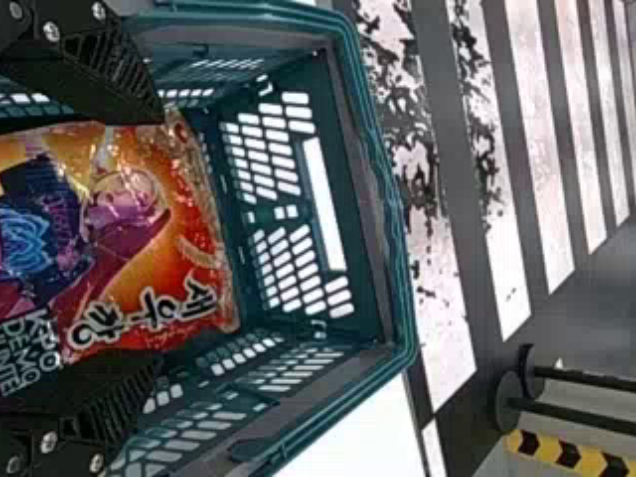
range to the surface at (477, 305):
217.3 cm.
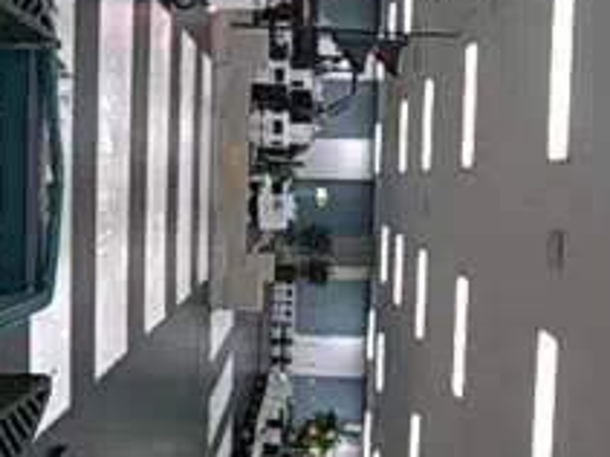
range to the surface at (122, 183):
355.1 cm.
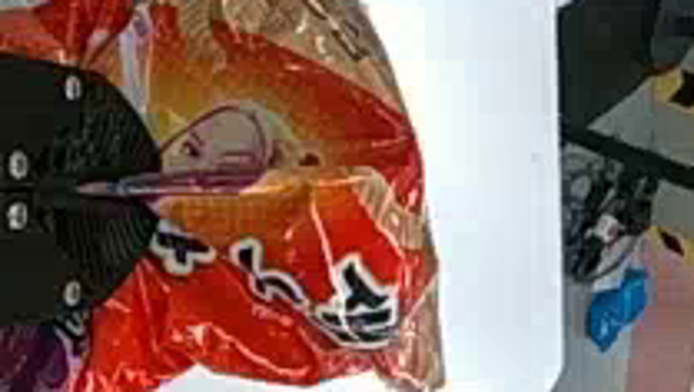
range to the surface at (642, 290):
277.5 cm.
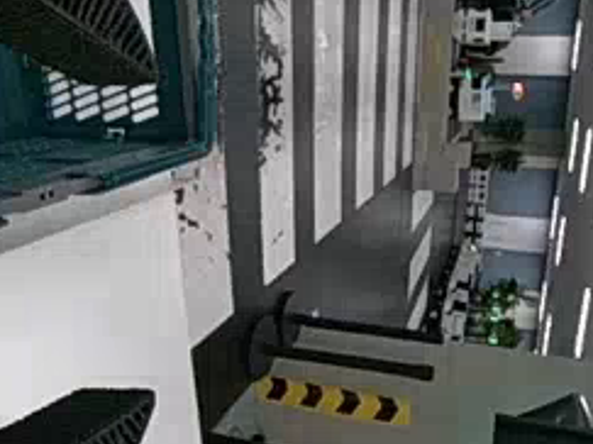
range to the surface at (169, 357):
65.5 cm.
